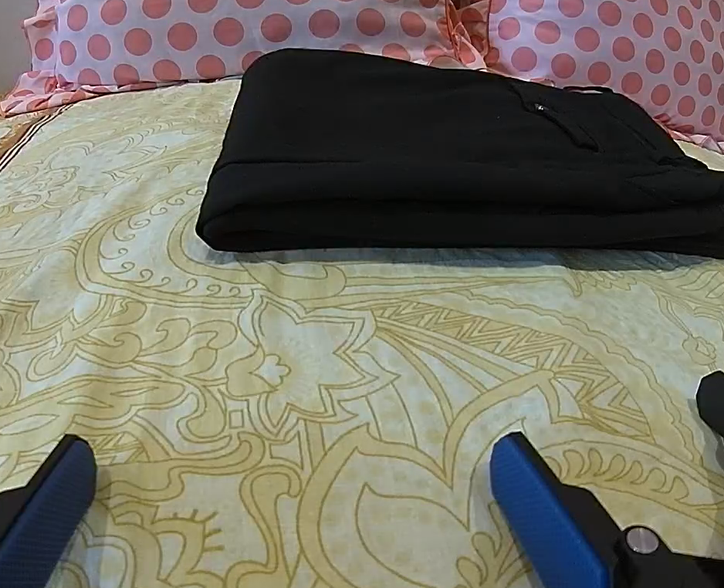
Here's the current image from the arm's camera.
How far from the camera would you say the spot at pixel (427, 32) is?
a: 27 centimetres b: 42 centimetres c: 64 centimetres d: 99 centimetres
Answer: b
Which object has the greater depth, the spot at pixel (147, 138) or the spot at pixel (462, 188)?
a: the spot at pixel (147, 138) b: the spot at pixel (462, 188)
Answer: a
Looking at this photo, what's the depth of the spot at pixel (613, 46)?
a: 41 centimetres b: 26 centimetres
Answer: a
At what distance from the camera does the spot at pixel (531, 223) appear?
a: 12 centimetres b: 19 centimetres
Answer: b
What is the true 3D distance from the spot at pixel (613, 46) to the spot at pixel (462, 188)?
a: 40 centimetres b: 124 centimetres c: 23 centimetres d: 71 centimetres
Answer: a
